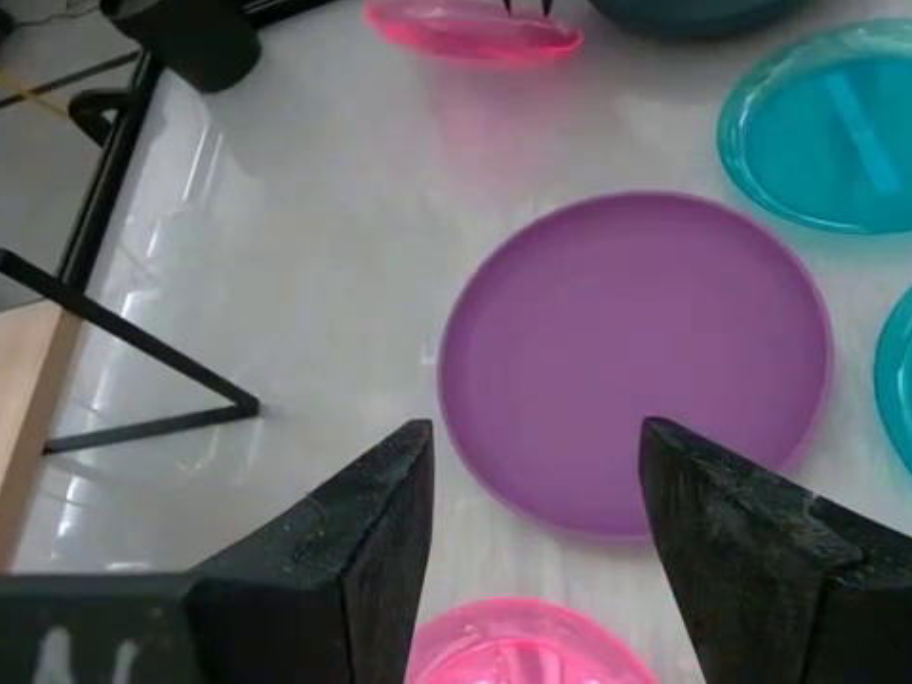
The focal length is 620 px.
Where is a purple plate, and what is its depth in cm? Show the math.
Location: (638, 359)
Edges: (458, 448), (802, 269)
Size in pixels = √((802 − 458)² + (448 − 269)²) = 388 px
True size ≈ 19.3 cm
Distance from the camera = focal length × true size ÷ size in pixels = 620 × 19.3 ÷ 388 = 30.8 cm
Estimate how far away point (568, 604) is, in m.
0.290
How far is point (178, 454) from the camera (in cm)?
40.7
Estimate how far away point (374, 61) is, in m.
0.539
